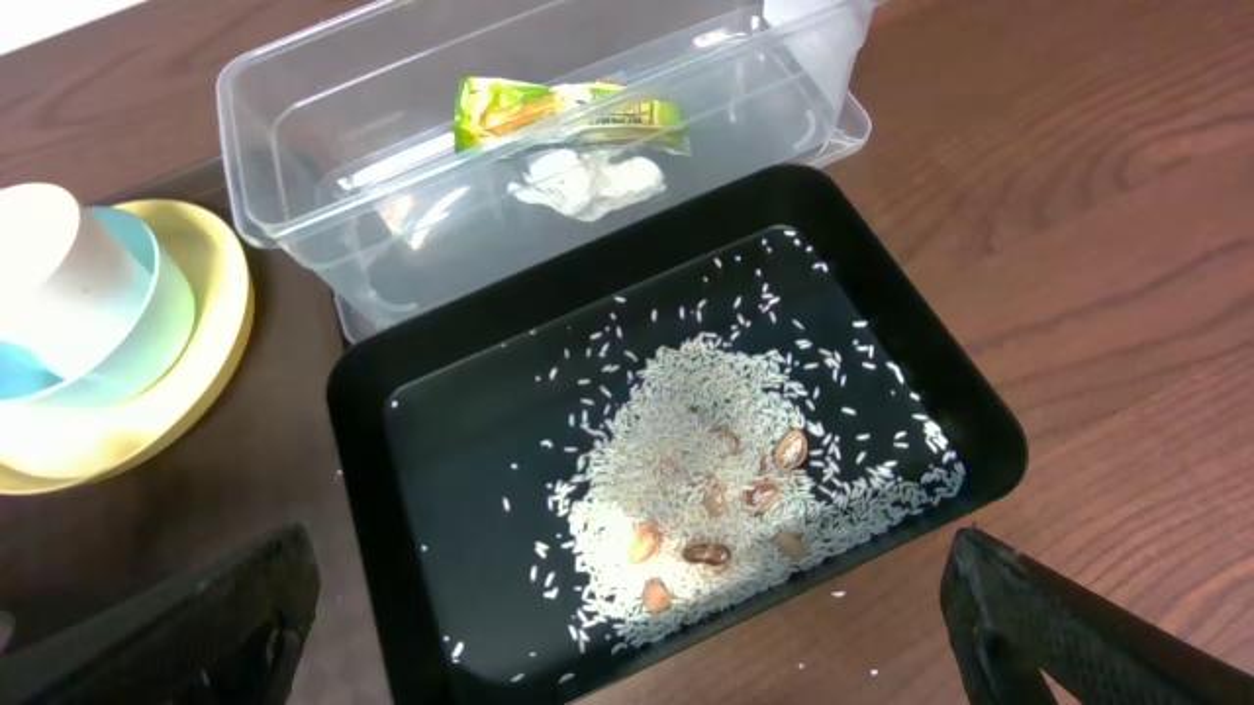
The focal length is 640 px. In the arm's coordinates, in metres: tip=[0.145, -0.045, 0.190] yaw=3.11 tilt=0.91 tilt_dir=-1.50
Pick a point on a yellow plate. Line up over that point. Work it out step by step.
Yellow plate: at (67, 447)
Where the gripper would land: (683, 640)
Error right in the picture: about -0.326 m
Error up in the picture: about 0.094 m
Picture right, in the arm's axes = (cos(yaw), sin(yaw)) = (cos(3.11), sin(3.11)) = (-1.000, 0.032)
Picture up, in the arm's axes = (-sin(yaw), cos(yaw)) = (-0.032, -1.000)
Move = error right * picture right + error up * picture up = -0.326 * (-1.000, 0.032) + 0.094 * (-0.032, -1.000) = (0.323, -0.104) m
New position = tip + move = (0.145, -0.045) + (0.323, -0.104) = (0.468, -0.149) m
Length of the move = sqrt(0.323^2 + (-0.104)^2) = 0.339 m
Lined up before moving (within 0.02 m)? 0.339 >= 0.02, so no
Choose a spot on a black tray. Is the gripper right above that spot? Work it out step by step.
Black tray: at (434, 384)
Where the gripper would land: (683, 640)
Error right in the picture: about -0.127 m
Error up in the picture: about 0.124 m
Picture right, in the arm's axes = (cos(yaw), sin(yaw)) = (cos(3.11), sin(3.11)) = (-1.000, 0.032)
Picture up, in the arm's axes = (-sin(yaw), cos(yaw)) = (-0.032, -1.000)
Move = error right * picture right + error up * picture up = -0.127 * (-1.000, 0.032) + 0.124 * (-0.032, -1.000) = (0.123, -0.128) m
New position = tip + move = (0.145, -0.045) + (0.123, -0.128) = (0.268, -0.173) m
Length of the move = sqrt(0.123^2 + (-0.128)^2) = 0.178 m
Lined up (within 0.02 m)? 0.178 >= 0.02, so no
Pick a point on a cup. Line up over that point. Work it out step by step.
Cup: at (71, 275)
Where the gripper would land: (683, 640)
Error right in the picture: about -0.273 m
Error up in the picture: about 0.150 m
Picture right, in the arm's axes = (cos(yaw), sin(yaw)) = (cos(3.11), sin(3.11)) = (-1.000, 0.032)
Picture up, in the arm's axes = (-sin(yaw), cos(yaw)) = (-0.032, -1.000)
Move = error right * picture right + error up * picture up = -0.273 * (-1.000, 0.032) + 0.150 * (-0.032, -1.000) = (0.268, -0.159) m
New position = tip + move = (0.145, -0.045) + (0.268, -0.159) = (0.413, -0.204) m
Length of the move = sqrt(0.268^2 + (-0.159)^2) = 0.312 m
Lined up before moving (within 0.02 m)? 0.312 >= 0.02, so no
